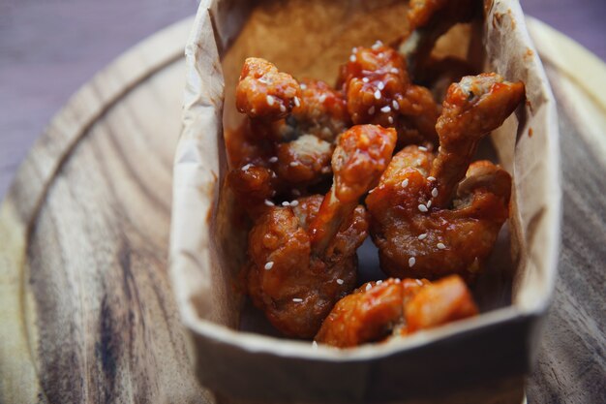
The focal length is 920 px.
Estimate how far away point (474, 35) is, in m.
0.377
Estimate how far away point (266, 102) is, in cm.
33.3
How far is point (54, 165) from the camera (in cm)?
42.7
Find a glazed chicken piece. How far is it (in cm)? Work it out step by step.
Pixel: (317, 237)
Endpoints: (270, 321), (378, 127)
Apparent span = √((378 - 270)² + (321 - 127)²) = 222 px
True span ≈ 8.0 cm
Distance = focal length · true span / apparent span = 920 · 8.0 / 222 = 33.2 cm
